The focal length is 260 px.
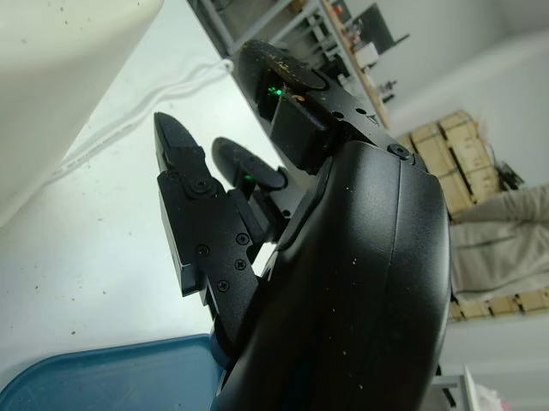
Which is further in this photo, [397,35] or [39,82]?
[397,35]

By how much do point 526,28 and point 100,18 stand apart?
369.1cm

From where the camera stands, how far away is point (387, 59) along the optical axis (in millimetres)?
2986

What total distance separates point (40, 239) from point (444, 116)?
11.274 ft

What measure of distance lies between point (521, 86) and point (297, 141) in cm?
349.4

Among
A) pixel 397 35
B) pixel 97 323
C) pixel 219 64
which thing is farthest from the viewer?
pixel 397 35

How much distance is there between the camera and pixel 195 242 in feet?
0.245

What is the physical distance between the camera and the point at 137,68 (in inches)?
11.50

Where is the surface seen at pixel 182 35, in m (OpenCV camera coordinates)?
(-0.125, -0.249, 0.385)

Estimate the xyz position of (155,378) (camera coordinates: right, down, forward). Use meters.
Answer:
(-0.081, 0.132, 0.190)

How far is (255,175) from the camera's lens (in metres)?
0.111

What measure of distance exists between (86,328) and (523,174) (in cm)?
350.2

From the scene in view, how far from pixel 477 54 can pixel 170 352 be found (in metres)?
3.593

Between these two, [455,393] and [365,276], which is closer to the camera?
[365,276]

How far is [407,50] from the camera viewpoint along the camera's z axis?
2853 millimetres

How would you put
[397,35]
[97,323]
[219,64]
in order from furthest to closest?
[397,35] > [219,64] > [97,323]

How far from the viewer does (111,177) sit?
223 mm

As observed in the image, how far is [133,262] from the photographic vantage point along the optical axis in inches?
8.38

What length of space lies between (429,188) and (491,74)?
11.393ft

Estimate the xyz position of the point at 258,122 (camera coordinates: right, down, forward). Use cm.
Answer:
(-1.2, -14.1, 46.5)

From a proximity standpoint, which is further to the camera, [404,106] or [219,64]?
[404,106]

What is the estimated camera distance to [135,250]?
0.714 ft

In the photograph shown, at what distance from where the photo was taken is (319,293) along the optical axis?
53mm
